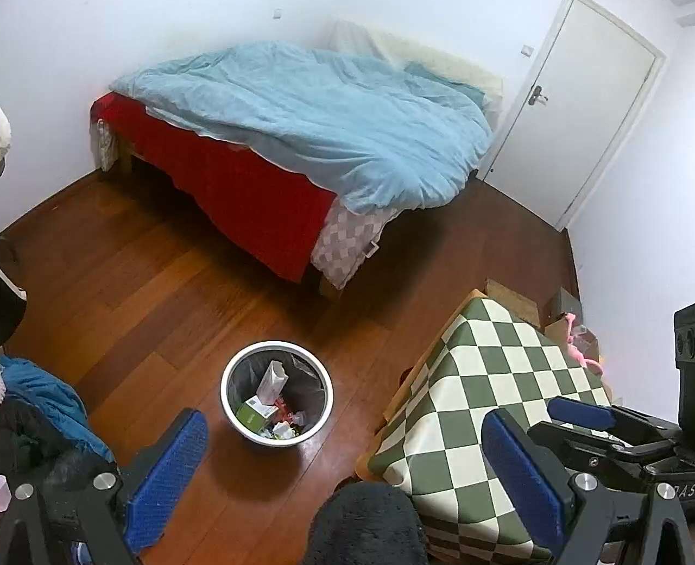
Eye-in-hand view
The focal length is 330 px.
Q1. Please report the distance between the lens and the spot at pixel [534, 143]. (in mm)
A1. 2305 millimeters, roughly.

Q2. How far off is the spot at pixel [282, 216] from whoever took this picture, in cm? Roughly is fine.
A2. 105 centimeters, roughly.

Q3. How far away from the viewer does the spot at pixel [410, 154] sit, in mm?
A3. Close to 988 millimeters.

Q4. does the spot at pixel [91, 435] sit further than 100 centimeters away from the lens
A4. no

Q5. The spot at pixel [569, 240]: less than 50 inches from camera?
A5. no

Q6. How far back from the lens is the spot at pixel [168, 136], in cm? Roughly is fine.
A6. 110 centimeters.

